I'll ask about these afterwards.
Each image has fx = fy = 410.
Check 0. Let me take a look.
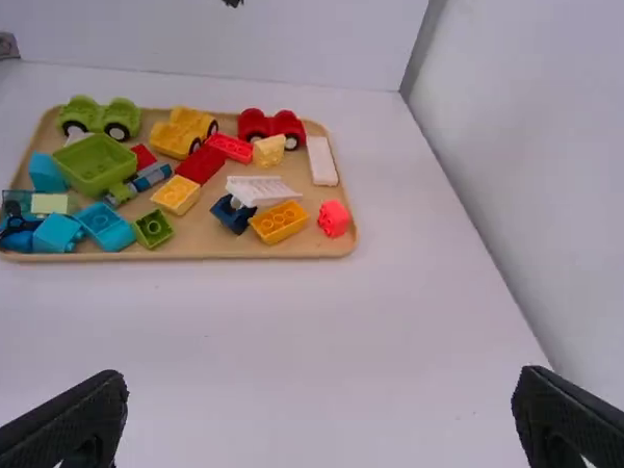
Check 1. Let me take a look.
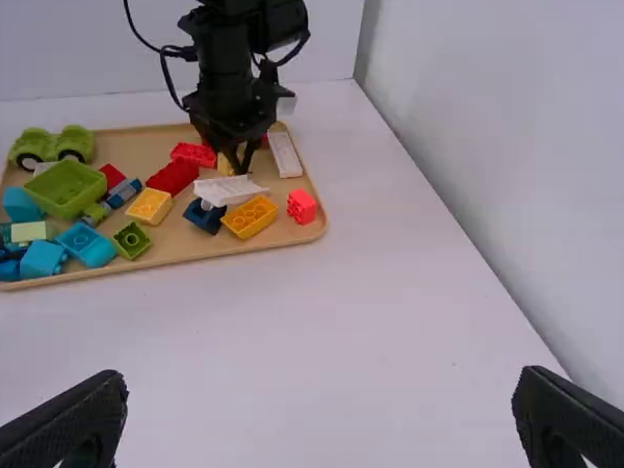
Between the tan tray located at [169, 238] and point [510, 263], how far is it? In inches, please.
16.3 inches.
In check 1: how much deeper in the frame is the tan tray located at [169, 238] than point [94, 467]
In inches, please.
15.6 inches.
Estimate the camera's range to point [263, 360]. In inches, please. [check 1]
15.3 inches.
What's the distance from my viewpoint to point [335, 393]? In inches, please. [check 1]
14.7 inches.
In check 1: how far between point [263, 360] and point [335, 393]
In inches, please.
2.9 inches.
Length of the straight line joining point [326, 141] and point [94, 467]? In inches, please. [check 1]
23.7 inches.
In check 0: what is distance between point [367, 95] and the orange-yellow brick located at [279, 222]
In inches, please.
16.0 inches.
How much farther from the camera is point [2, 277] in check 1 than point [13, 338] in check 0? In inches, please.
2.4 inches.
